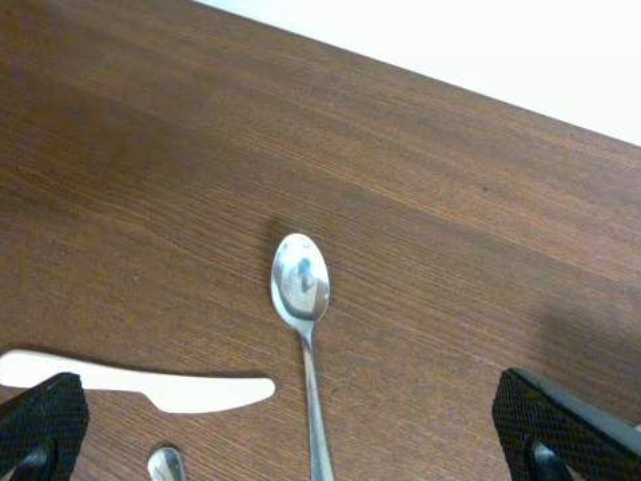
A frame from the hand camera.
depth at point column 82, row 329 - 28.3 centimetres.
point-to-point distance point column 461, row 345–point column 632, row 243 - 17.5 centimetres.
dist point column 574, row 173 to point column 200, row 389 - 35.3 centimetres.
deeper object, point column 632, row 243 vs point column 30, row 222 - Point column 632, row 243.
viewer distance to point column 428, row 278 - 32.8 centimetres.
